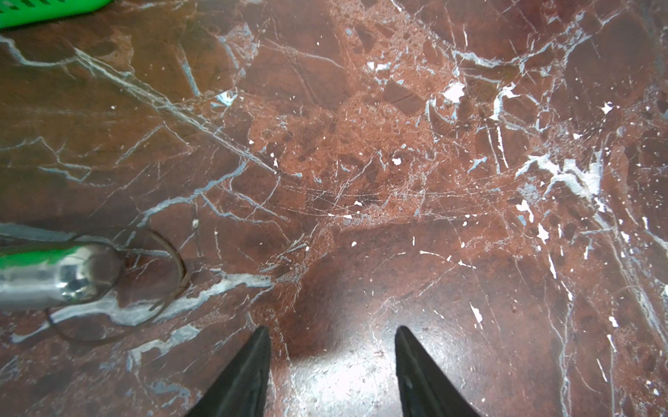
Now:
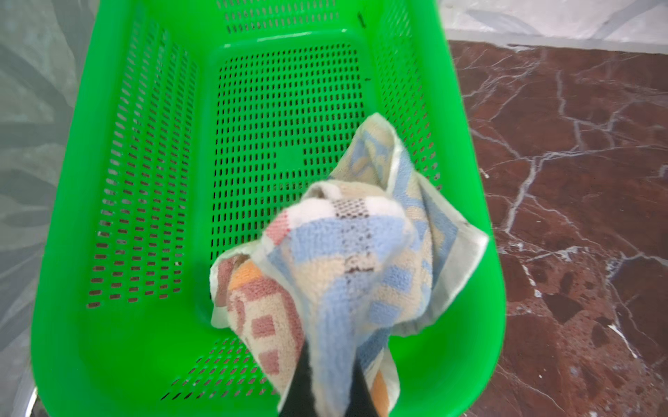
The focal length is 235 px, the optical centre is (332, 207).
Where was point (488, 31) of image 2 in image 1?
out of view
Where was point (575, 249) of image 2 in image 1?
out of view
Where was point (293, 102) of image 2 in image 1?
out of view
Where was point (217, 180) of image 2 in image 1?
out of view
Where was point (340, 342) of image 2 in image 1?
moved
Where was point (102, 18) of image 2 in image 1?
out of view
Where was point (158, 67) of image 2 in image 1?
out of view
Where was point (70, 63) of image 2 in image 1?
out of view
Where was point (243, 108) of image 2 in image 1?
out of view
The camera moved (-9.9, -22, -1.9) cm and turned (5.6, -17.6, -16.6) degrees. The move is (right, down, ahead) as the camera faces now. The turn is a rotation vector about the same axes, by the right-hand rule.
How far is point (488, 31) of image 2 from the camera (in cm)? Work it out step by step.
Match in image 1: out of view, so can't triangulate
Depth by eye: about 28.9 cm
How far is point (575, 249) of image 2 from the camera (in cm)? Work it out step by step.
Match in image 1: out of view, so can't triangulate
Depth by eye: about 21.6 cm
